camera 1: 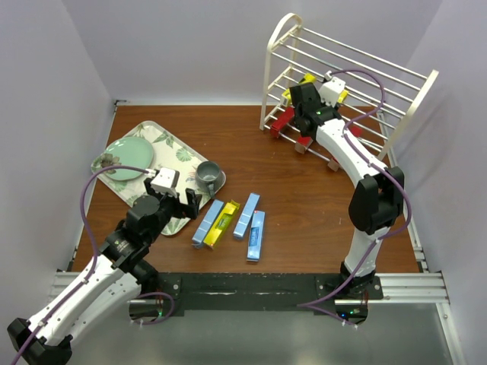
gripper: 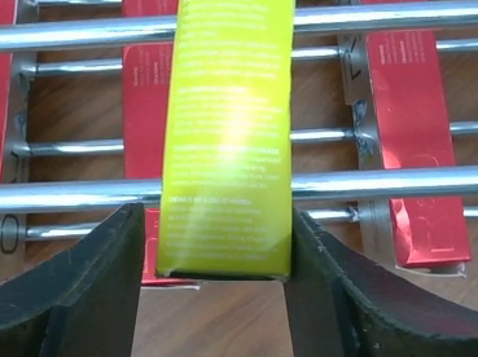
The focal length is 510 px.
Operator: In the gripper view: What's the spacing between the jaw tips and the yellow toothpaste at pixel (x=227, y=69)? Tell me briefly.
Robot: Around 4.5 centimetres, I'd say.
